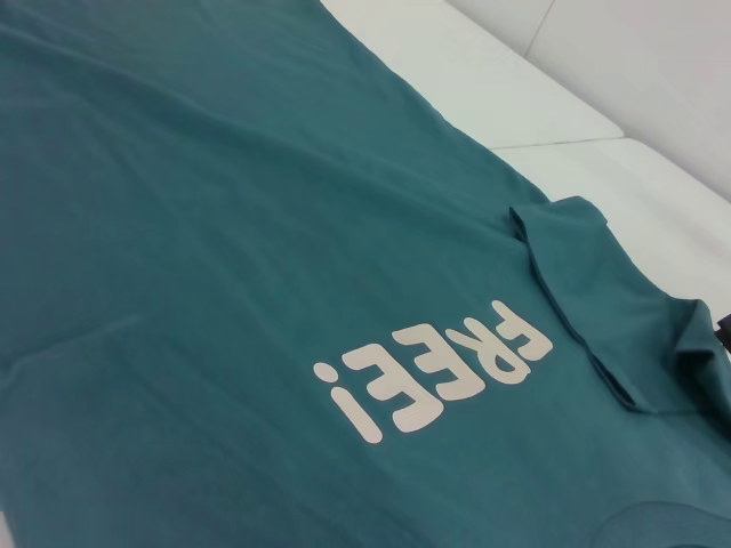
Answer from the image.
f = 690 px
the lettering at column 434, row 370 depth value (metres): 0.37
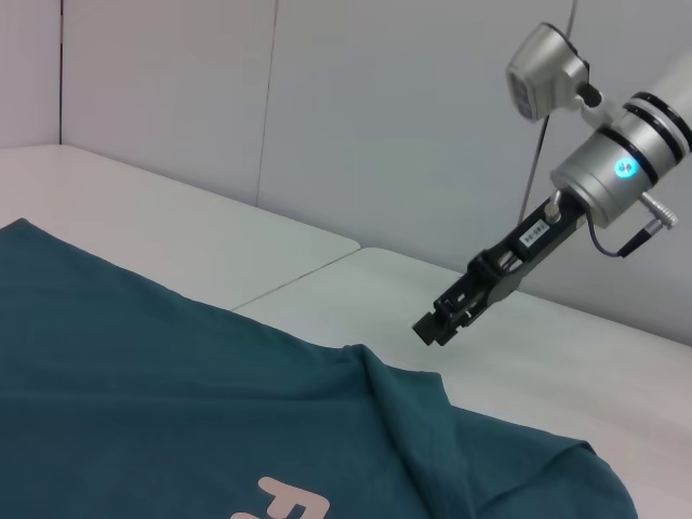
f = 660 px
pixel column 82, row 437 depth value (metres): 0.41
